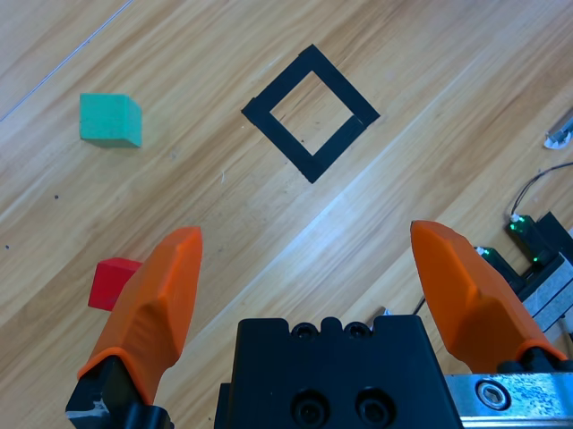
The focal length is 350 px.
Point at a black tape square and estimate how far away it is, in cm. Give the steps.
Location: (311, 60)
Endpoints: (276, 77), (345, 147)
Apparent span = sqrt((345 - 276)**2 + (147 - 77)**2) = 98 px
Actual span ~ 10.1 cm
Distance from the camera = focal length * actual span / apparent span = 350 * 10.1 / 98 = 36.1 cm
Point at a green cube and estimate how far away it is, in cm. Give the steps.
Location: (110, 116)
Endpoints: (80, 120), (141, 120)
Apparent span = 141 - 80 = 61 px
Actual span ~ 5.2 cm
Distance from the camera = focal length * actual span / apparent span = 350 * 5.2 / 61 = 29.8 cm
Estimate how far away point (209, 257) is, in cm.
35.3
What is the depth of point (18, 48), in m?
0.339
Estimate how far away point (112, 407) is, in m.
0.075
